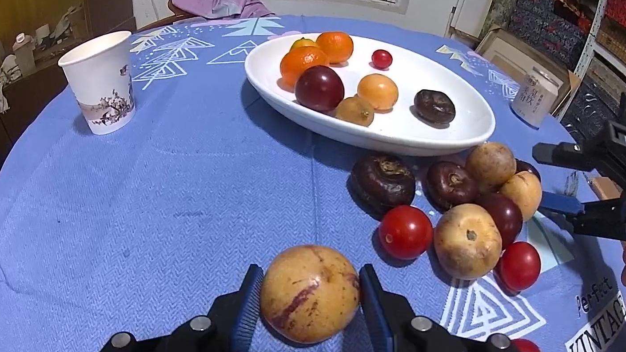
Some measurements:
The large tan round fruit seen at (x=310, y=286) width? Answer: approximately 3.9 cm
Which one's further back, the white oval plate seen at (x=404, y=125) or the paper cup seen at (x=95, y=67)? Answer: the white oval plate
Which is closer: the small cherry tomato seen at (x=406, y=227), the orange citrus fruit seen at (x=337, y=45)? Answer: the small cherry tomato
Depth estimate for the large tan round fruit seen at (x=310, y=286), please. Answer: approximately 9.9 cm
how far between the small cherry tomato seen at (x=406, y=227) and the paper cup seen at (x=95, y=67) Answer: approximately 25.6 cm
